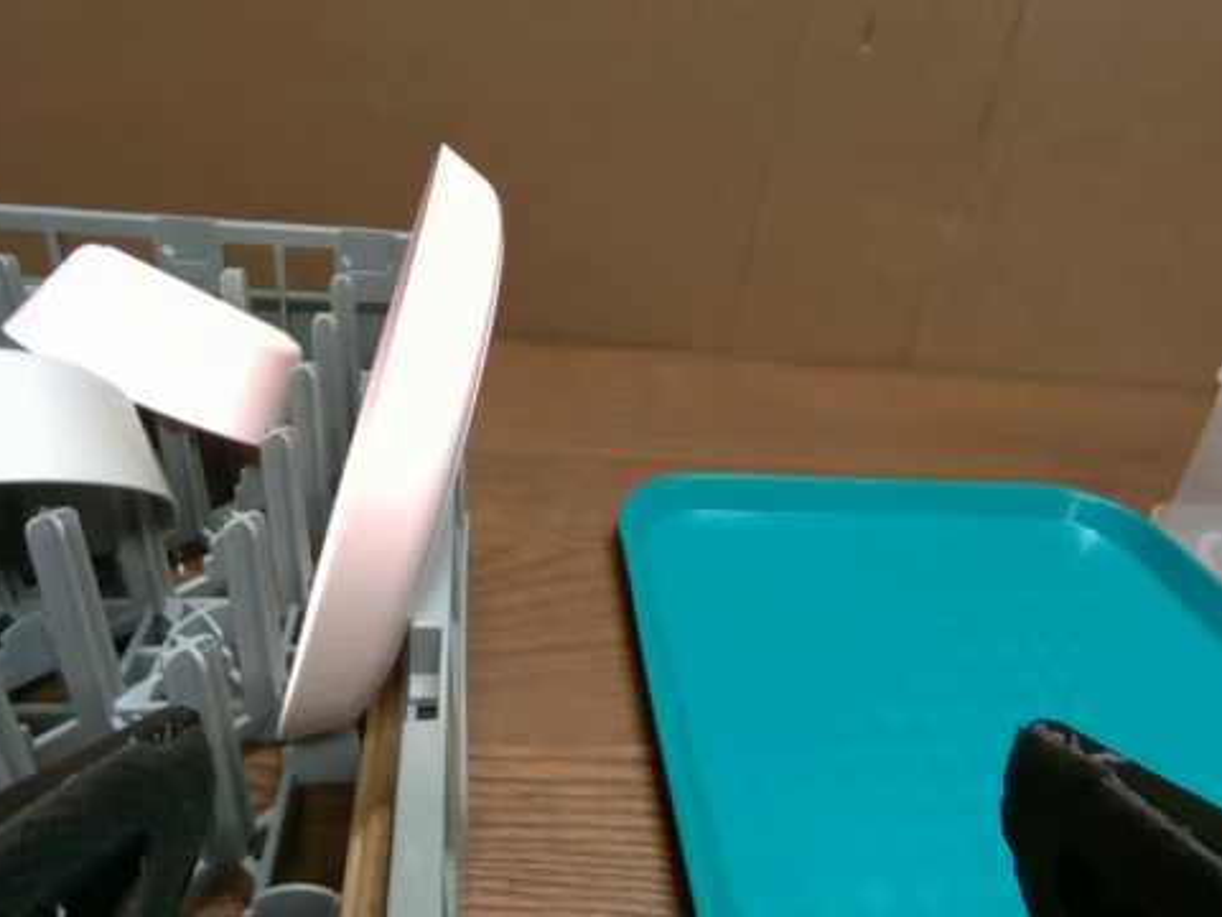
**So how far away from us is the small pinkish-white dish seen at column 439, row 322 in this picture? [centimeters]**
18.2 cm

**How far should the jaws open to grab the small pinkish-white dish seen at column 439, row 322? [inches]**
0.9 in

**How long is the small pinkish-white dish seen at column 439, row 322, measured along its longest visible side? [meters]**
0.143 m

